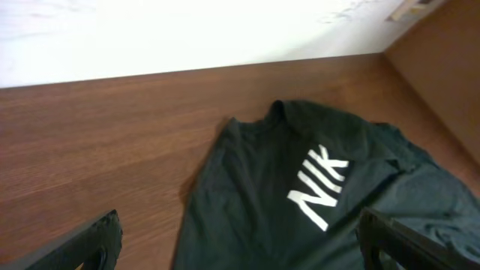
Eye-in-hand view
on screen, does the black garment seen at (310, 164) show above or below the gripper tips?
above
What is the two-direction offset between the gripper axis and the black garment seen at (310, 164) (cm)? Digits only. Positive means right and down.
12.8, 17.2
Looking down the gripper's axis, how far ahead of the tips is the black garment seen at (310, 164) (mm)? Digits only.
306
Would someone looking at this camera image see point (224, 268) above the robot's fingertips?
no
